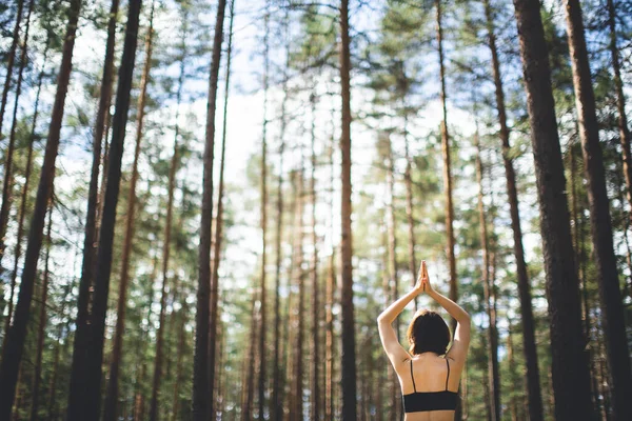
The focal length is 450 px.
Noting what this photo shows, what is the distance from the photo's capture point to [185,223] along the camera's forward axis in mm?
23719

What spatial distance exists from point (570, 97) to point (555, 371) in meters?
7.17

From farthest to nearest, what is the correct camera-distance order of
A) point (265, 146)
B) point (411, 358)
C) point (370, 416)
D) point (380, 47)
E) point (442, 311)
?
point (370, 416), point (442, 311), point (265, 146), point (380, 47), point (411, 358)

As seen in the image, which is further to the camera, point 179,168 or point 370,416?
point 370,416

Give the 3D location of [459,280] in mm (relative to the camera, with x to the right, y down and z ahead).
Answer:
(7956, 3876, 24875)

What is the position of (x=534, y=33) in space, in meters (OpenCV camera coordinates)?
(3.07, -2.49, 6.31)

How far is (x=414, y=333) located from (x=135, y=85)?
15338mm

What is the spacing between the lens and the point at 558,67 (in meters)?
10.6

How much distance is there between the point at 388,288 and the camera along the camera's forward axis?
26.3 m

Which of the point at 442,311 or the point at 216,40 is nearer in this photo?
the point at 216,40

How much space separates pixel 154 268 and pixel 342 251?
14.2 meters

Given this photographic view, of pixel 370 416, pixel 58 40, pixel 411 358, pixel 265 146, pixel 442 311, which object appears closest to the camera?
pixel 411 358

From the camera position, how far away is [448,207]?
13.5 metres

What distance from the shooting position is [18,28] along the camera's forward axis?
9977 mm

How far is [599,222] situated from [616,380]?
2.60 m

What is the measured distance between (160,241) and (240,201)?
22.1 ft

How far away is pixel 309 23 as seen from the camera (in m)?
14.0

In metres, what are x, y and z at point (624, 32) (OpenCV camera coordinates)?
(6.69, -3.88, 9.77)

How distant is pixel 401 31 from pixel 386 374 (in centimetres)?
3098

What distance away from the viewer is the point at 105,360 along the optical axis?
23.5 meters

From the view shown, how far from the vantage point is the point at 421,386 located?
2.64 m

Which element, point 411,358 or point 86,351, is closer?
point 411,358

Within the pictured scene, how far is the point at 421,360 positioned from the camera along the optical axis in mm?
2674
